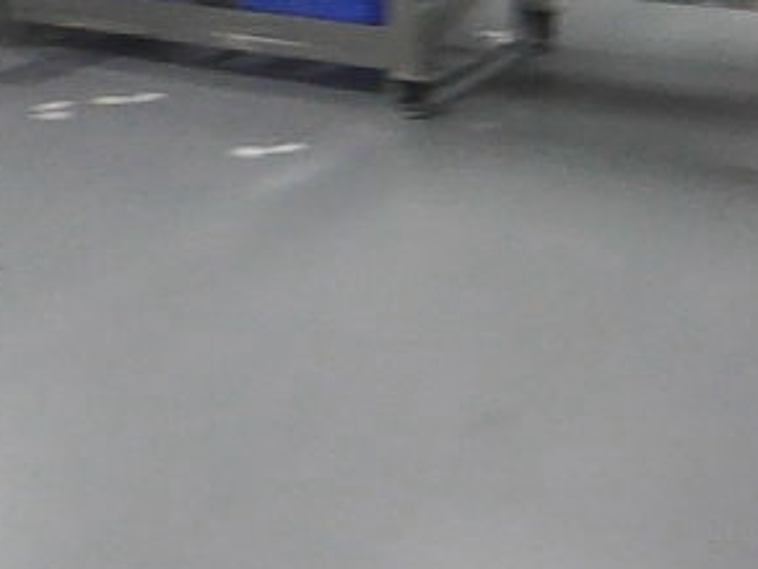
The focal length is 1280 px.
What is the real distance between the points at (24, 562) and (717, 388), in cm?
98.0
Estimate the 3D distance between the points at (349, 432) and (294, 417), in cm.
8.6
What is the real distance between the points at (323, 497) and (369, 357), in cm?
38.2
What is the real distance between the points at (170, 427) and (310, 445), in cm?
20.1
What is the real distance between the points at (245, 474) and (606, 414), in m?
0.51
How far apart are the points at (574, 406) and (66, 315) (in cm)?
92.5
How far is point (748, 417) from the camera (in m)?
1.81
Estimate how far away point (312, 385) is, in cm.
194.4
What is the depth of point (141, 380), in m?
1.97
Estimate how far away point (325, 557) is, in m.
1.55
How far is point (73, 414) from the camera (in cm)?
189.3
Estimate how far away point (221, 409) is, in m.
1.85
